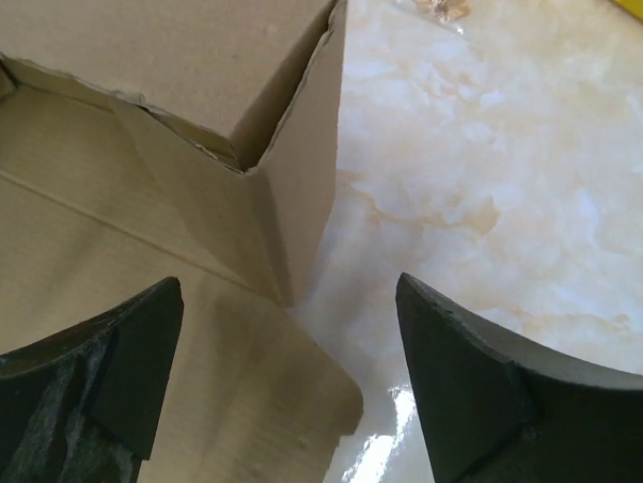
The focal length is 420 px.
With the camera turning leftward, would whatever is at the centre of the current view leave the shot later or earlier than the cardboard near (85, 138)?
1) earlier 2) later
1
Which side of the cardboard near (85, 138) do I nudge, right or left, so it ends up closer to the middle of the image?
1) left 2) right
1
